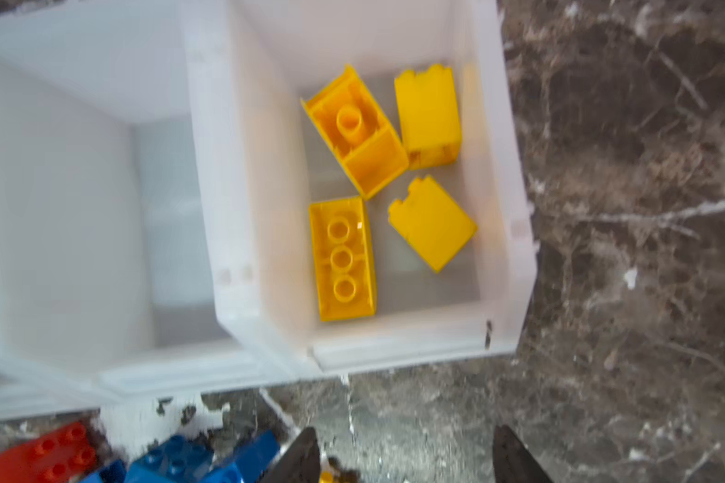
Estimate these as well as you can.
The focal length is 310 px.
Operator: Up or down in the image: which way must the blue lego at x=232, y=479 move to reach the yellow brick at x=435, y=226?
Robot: up
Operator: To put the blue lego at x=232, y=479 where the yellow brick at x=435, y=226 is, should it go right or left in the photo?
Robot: right
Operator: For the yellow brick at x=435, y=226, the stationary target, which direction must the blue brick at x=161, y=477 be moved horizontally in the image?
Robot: right
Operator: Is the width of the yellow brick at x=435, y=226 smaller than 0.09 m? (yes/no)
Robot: yes
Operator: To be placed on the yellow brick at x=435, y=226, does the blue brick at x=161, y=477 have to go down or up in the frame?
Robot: up
